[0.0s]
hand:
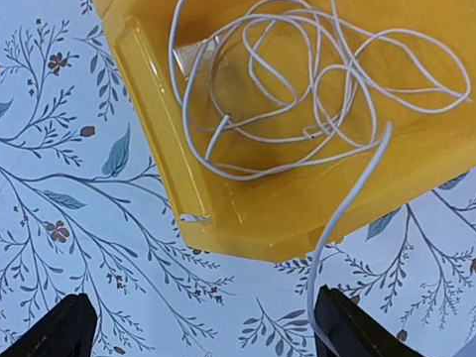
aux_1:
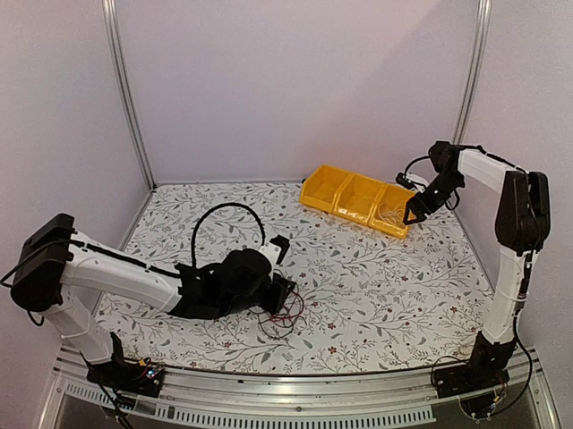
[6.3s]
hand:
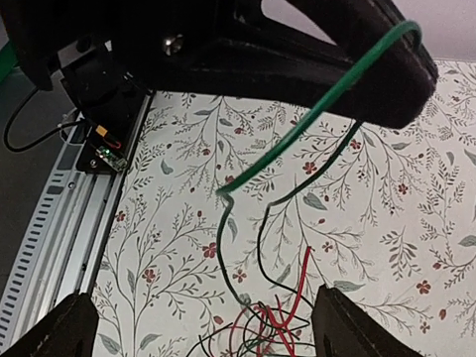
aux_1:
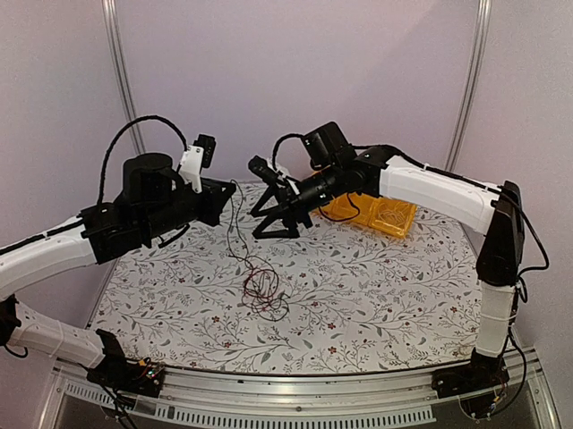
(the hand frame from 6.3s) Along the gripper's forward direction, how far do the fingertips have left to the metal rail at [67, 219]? It's 28.3 cm.
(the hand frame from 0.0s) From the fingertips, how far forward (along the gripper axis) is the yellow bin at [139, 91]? That'd be 8.7 cm.
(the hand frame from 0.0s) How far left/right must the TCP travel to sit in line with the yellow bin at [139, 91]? 2.8 cm to the left, approximately.
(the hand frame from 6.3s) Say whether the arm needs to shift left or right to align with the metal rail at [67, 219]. Left, I think.
